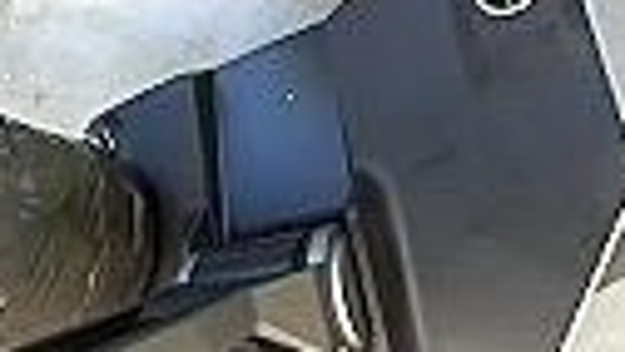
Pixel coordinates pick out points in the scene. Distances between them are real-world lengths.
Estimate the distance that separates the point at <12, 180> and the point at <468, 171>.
0.430 meters
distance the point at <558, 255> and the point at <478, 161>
0.104 meters
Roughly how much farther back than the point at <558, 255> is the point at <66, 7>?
0.605 meters
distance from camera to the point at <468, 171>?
0.432 meters
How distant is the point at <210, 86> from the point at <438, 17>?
0.304 meters
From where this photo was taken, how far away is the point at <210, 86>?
0.605 meters
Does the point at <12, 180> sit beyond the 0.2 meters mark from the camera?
yep
